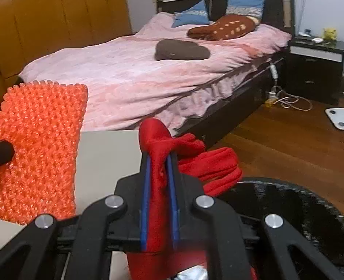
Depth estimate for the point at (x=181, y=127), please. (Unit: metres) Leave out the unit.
1.080
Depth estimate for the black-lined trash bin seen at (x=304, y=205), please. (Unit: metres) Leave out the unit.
0.347
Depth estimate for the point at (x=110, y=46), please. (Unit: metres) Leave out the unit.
1.829
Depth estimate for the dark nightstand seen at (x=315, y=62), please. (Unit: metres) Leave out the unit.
1.399
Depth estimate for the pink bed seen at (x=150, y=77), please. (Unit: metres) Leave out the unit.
0.982
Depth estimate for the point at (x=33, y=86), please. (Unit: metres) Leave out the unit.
0.179
